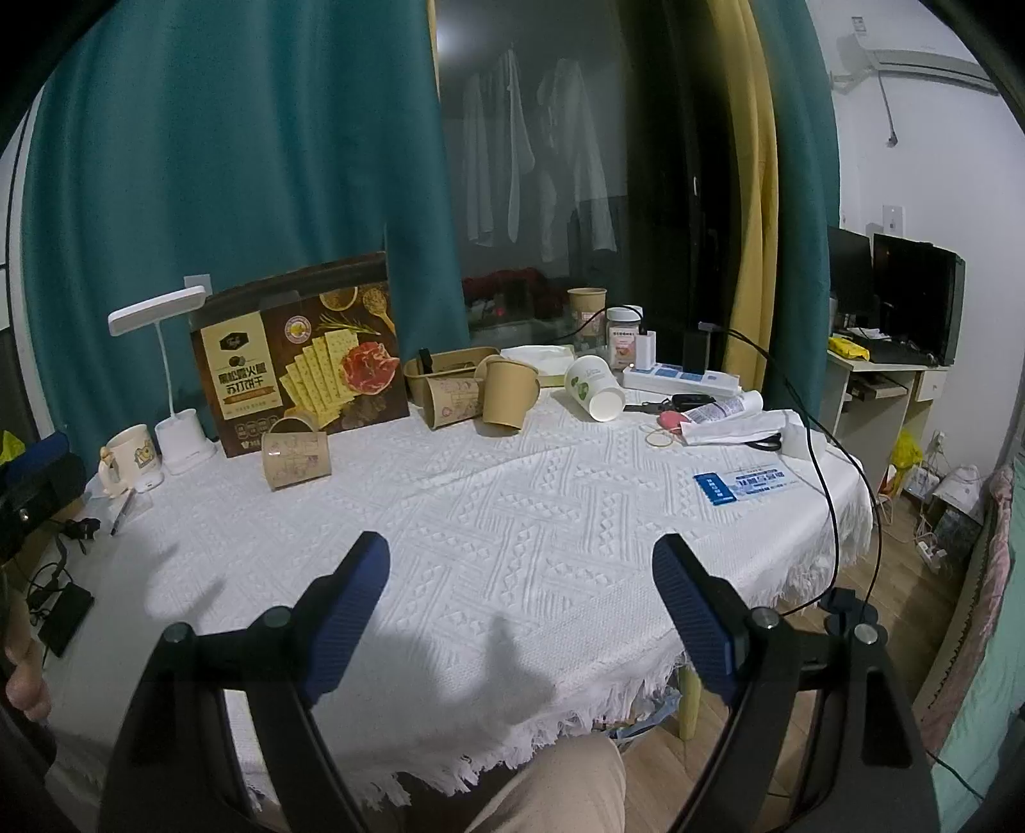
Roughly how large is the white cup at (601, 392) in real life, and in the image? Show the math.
Physical span ≈ 9.9 cm
Edge pixels: (572, 363), (621, 412)
Apparent span = √((621 − 572)² + (412 − 363)²) = 69 px
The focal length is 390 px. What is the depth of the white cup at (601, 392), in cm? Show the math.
Distance = focal length × physical span / apparent span = 390 × 9.9 / 69 = 56.0 cm
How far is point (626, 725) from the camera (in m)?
0.492
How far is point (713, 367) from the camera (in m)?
0.976
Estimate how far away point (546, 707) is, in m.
0.208
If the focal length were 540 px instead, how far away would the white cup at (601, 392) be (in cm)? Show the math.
Distance = focal length × physical span / apparent span = 540 × 9.9 / 69 = 77.5 cm
